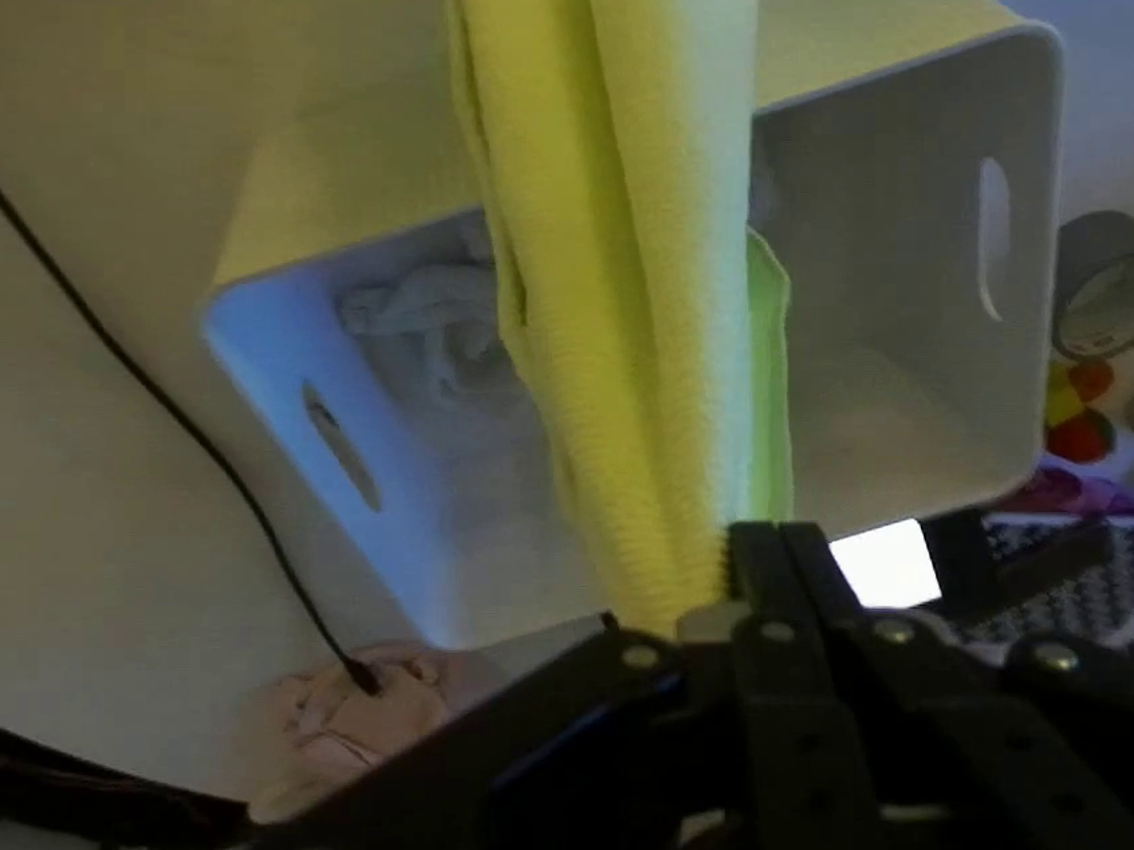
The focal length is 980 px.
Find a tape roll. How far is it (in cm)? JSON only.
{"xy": [1117, 268], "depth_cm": 64.3}
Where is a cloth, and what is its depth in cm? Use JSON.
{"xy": [432, 306], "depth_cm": 58.8}
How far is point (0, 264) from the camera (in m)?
0.572
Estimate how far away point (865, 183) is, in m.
0.595
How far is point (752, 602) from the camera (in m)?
0.140
